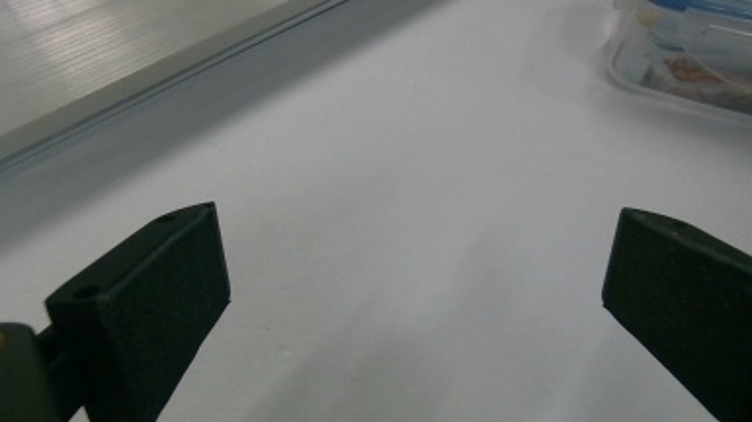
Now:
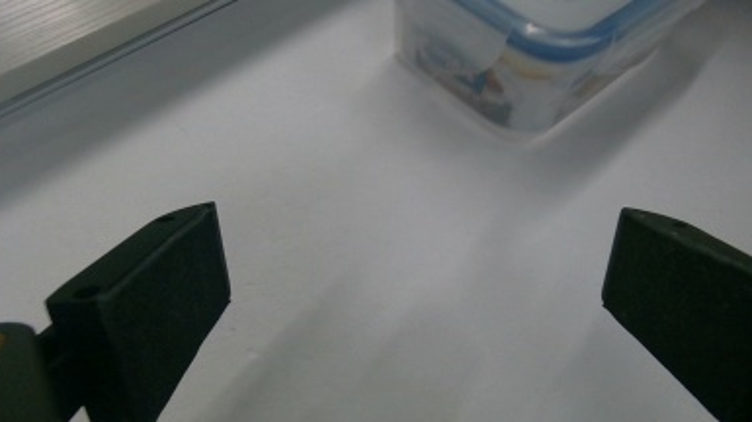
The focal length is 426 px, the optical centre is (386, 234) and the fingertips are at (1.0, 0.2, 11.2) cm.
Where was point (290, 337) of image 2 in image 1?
[319, 337]
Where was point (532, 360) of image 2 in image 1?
[543, 363]
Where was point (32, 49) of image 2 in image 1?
[94, 82]
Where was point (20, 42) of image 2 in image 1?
[84, 75]
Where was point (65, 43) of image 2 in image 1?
[124, 76]
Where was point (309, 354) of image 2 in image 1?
[336, 353]
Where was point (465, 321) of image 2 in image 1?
[478, 326]
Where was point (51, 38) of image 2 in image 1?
[112, 71]
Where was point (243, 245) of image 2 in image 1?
[274, 254]
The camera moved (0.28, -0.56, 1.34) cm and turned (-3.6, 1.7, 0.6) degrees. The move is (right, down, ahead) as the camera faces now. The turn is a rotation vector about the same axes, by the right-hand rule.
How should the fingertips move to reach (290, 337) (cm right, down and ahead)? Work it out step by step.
Match in image 1: (319, 337)
Lens distortion: small
Without the rotation = (319, 337) rotated by (3.6, -1.7, -0.6) degrees = (308, 310)
Shift in y = 310 - 337 = -27 px
Pixels from centre = 310 - 234 = 76 px
Depth = (focal length * move down - pixels from centre * move ahead) / shift = (426 * (-0.56) - 76 * 1.34) / (-27) = (-238.56 - 101.84) / (-27) = -340.4 / (-27) = 12.6 cm
Right of the camera = (x - centre x) * depth / focal length = (290 - 386) * 12.6 / 426 = -2.8 cm
Down from the camera = (y - centre y) * depth / focal length = (337 - 234) * 12.6 / 426 = 3.0 cm
From the fingertips = (right, down, depth) - fingertips = (-2.8, 3.0, 12.6) - (1.0, 0.2, 11.2) = (-3.8, 2.8, 1.4) cm
Between the fingers? no
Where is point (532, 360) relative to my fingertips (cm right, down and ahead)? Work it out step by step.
Match in image 1: (543, 363)
Lens distortion: small
Without the rotation = (543, 363) rotated by (3.6, -1.7, -0.6) degrees = (527, 332)
Shift in y = 332 - 360 = -28 px
Pixels from centre = 332 - 234 = 98 px
Depth = (focal length * move down - pixels from centre * move ahead) / shift = (426 * (-0.56) - 98 * 1.34) / (-28) = (-238.56 - 131.32) / (-28) = -369.88 / (-28) = 13.2 cm
Right of the camera = (x - centre x) * depth / focal length = (532 - 386) * 13.2 / 426 = 4.5 cm
Down from the camera = (y - centre y) * depth / focal length = (360 - 234) * 13.2 / 426 = 3.9 cm
From the fingertips = (right, down, depth) - fingertips = (4.5, 3.9, 13.2) - (1.0, 0.2, 11.2) = (3.5, 3.7, 2.0) cm
Between the fingers? no
